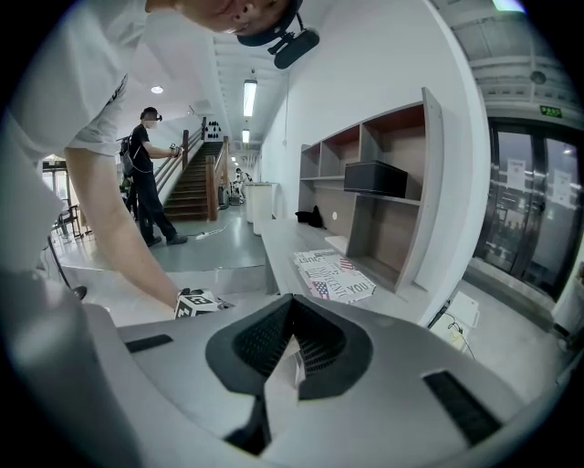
**Question:** Which is nearer to the camera, would you say: the surface at (282, 114) or the surface at (283, 257)?
**Answer:** The surface at (283, 257)

**Question:** Which is nearer to the camera, would you say: the surface at (251, 124) or the surface at (207, 261)?
**Answer:** The surface at (207, 261)

**Question:** Which is nearer to the camera, would you say: the surface at (247, 256) or the surface at (414, 271)?
**Answer:** The surface at (414, 271)

**Question:** Can you tell how far the surface at (372, 218) is from the camera? Roughly is fine.
**Answer:** 0.6 m

**Question:** How distant is the surface at (372, 218) from the surface at (282, 114)? Roughly is fine.
**Answer:** 2.3 m

**Question:** How far do you reckon the surface at (207, 261) is from the surface at (251, 124)? Roughly is fine.
**Answer:** 4.1 m

